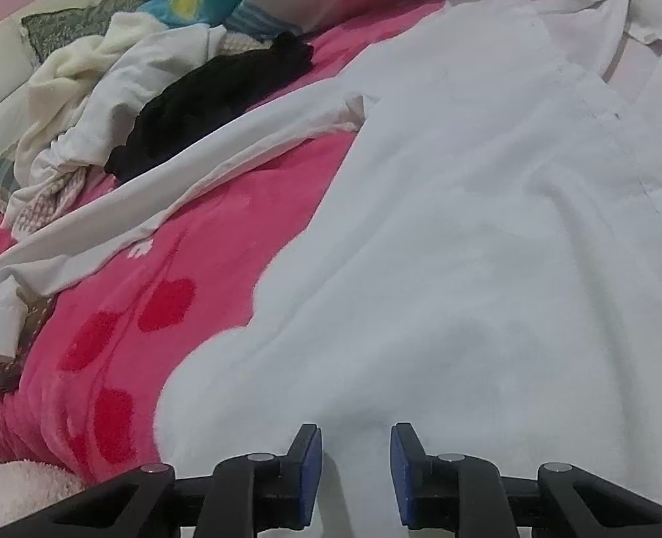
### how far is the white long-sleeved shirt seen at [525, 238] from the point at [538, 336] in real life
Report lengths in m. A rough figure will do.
The distance is about 0.05 meters.

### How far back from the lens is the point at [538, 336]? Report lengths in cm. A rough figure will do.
Estimated at 15 centimeters.

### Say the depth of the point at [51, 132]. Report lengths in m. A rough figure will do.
0.64 meters, roughly.

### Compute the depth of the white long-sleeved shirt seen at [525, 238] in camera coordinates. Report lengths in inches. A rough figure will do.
About 7 inches.

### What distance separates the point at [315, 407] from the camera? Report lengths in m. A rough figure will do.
The depth is 0.17 meters.

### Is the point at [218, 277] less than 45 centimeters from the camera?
yes

